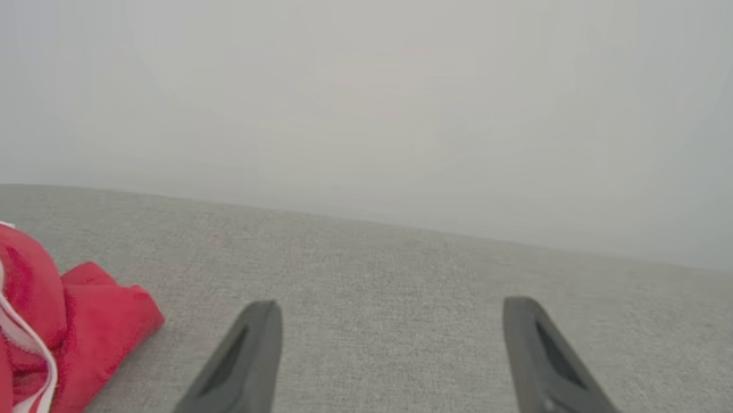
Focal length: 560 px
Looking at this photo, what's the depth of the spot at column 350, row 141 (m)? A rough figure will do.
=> 0.53 m
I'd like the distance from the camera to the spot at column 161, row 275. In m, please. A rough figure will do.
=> 0.36 m
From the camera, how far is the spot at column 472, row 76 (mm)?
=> 501 mm
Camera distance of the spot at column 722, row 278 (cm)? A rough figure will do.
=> 43 cm
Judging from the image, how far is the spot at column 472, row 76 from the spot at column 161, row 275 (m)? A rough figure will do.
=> 0.31 m
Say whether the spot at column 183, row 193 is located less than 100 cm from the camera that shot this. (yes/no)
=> yes
